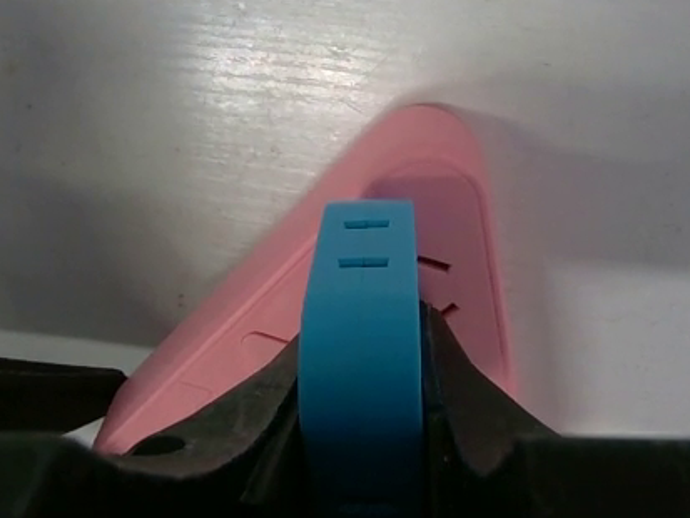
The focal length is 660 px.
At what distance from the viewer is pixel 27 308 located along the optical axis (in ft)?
0.700

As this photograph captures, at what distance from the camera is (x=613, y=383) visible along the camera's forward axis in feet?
0.586

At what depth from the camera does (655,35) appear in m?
0.128

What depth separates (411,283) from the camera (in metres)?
0.098

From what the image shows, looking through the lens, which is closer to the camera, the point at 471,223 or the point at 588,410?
the point at 471,223

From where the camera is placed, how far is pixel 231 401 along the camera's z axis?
94 mm

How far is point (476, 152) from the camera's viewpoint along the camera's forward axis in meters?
0.146

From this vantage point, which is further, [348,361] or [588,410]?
[588,410]

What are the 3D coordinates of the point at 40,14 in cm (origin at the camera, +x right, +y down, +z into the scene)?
(-7.1, -5.7, 15.7)

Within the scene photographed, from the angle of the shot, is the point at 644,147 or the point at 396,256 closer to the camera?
the point at 396,256

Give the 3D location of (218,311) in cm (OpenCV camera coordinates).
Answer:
(-3.2, 1.3, 16.9)

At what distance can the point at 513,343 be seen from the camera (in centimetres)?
17.8

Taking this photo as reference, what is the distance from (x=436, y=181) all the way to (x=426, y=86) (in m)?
0.024

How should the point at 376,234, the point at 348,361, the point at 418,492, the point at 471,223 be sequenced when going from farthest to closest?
the point at 471,223 → the point at 376,234 → the point at 348,361 → the point at 418,492

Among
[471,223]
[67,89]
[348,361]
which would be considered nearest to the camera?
[348,361]

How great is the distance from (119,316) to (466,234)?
0.387 feet

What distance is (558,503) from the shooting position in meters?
0.031

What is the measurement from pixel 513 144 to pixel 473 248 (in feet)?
0.090

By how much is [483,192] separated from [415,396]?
64 millimetres

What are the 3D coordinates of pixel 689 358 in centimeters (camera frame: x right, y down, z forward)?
(9.2, 2.7, 16.8)

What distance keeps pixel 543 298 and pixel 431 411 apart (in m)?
0.090

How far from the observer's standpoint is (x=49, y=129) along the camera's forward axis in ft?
0.572

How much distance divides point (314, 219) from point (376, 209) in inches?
1.49
